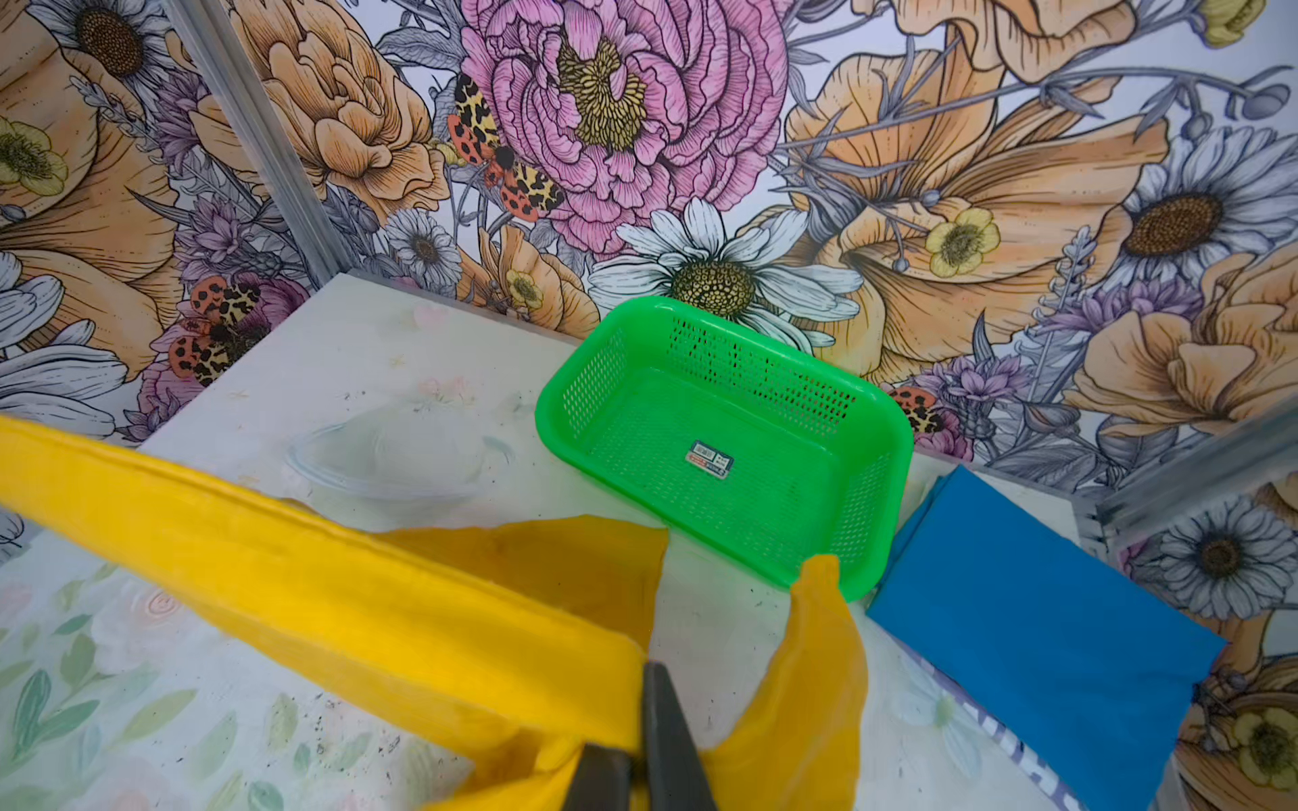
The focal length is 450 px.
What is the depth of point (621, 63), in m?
0.43
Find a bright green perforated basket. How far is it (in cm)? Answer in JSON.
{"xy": [731, 352], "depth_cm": 58.5}
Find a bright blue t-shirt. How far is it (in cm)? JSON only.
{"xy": [1040, 646], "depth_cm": 42.6}
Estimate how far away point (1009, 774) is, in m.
0.41
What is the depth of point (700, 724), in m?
0.42
